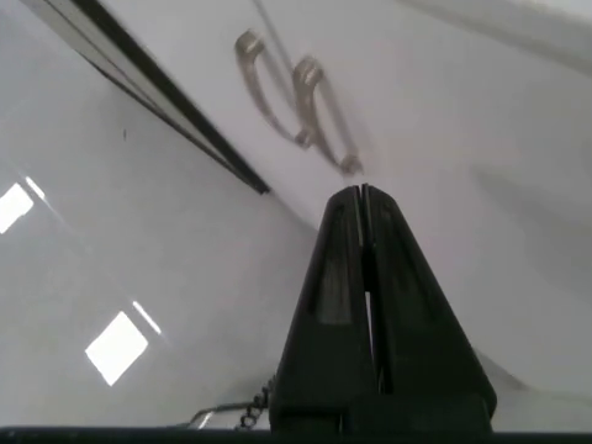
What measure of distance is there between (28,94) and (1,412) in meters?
1.021

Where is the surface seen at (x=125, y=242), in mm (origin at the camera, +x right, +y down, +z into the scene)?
(-464, 55, 1142)

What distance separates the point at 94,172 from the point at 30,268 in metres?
0.320

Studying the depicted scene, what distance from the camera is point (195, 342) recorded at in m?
0.981

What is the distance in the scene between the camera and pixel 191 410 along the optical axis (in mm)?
934

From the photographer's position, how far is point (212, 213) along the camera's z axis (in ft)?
3.575

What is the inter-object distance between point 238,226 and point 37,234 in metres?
0.623

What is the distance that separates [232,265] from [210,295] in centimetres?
8.9

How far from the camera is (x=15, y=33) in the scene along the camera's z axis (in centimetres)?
161.0

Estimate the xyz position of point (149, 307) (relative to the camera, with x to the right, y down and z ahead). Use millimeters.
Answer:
(-366, 217, 1049)

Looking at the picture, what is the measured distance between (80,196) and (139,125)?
274mm

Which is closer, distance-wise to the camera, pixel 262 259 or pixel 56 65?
pixel 262 259

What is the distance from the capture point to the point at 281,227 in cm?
100.6

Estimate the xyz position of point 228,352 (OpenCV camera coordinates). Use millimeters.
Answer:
(-153, 301, 946)

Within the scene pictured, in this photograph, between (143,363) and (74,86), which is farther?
(74,86)

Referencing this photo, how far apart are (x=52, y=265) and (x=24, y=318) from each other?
0.493 feet

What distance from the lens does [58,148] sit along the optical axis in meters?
1.329

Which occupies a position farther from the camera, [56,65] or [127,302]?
[56,65]

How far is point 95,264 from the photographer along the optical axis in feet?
3.725

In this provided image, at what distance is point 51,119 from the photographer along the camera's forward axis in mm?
1389

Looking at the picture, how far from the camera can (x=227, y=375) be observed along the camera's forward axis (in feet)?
3.048
